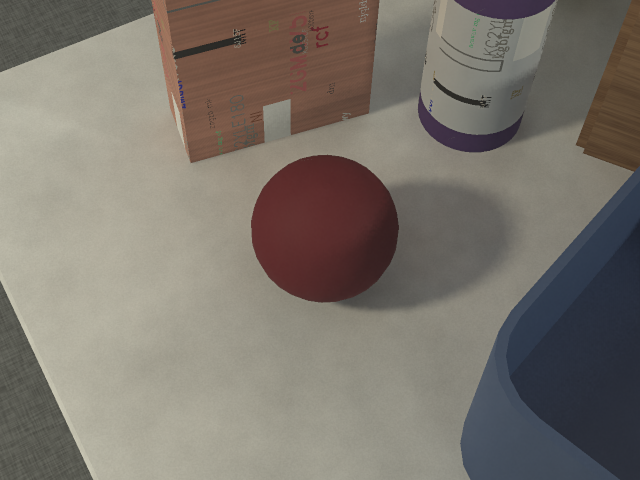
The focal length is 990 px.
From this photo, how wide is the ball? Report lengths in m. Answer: 0.064
